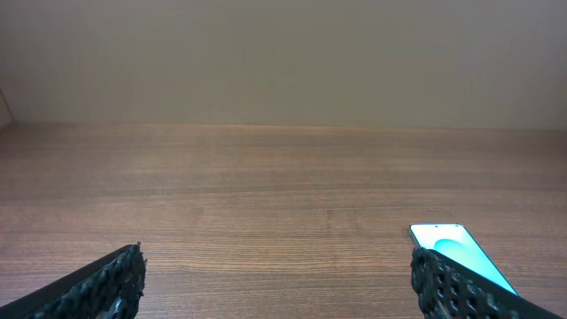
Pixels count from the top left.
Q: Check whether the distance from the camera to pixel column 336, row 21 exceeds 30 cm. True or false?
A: true
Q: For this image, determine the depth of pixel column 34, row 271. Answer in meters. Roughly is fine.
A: around 0.29 m
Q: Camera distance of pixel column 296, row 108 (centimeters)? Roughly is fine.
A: around 62 cm
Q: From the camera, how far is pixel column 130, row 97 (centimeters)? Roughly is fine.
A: around 60 cm
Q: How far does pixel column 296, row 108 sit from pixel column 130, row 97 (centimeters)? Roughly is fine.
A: around 35 cm
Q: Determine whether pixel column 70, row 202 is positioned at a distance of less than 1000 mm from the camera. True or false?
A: true
